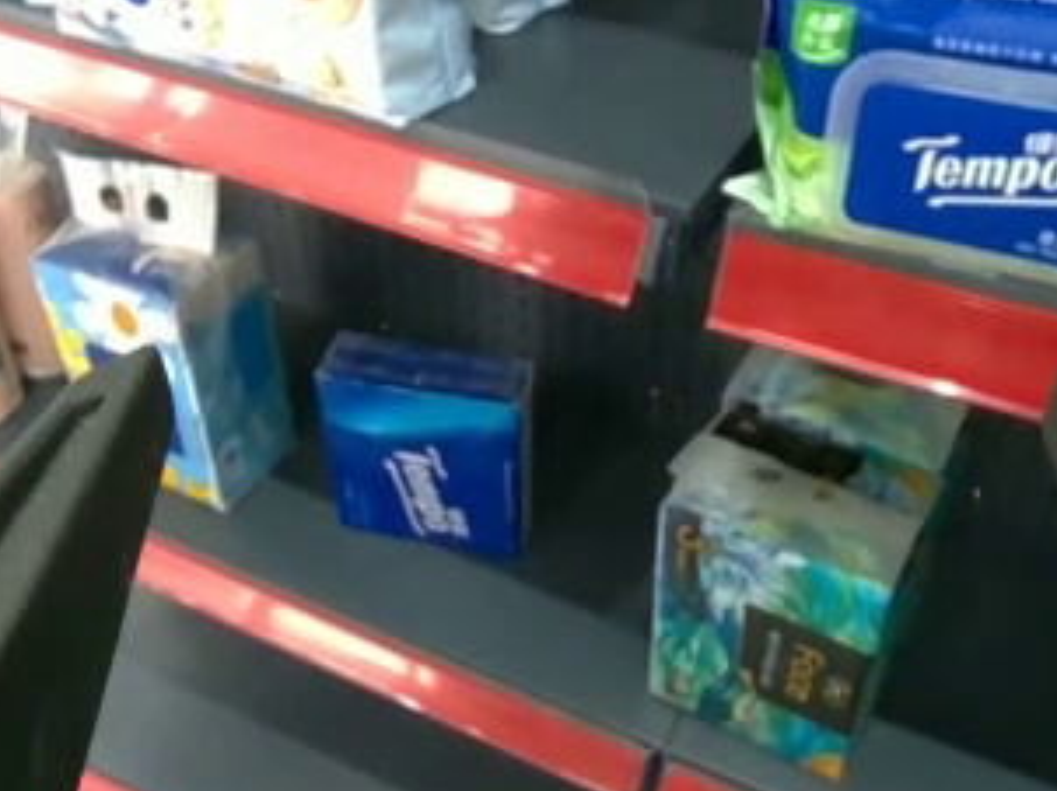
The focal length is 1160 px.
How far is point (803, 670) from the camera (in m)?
0.680
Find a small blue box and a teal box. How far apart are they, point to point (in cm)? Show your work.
Small blue box: pixel (428, 446), depth ≈ 84.0 cm
Teal box: pixel (792, 568), depth ≈ 62.9 cm
Offset across the image ≈ 22.6 cm
Depth offset = 84.0 - 62.9 = 21.1 cm
Straight-line distance = √(offset across the image² + depth offset²) = √(22.6² + 21.1²) = 30.9 cm
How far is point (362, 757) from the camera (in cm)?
124.7
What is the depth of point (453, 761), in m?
1.234
